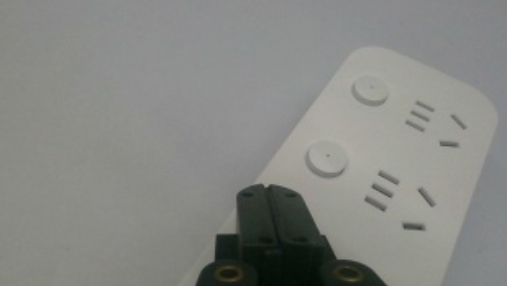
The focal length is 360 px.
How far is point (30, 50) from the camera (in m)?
0.19
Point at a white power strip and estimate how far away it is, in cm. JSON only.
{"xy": [379, 156], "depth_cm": 13.4}
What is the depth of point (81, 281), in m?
0.13
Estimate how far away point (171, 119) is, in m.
0.17
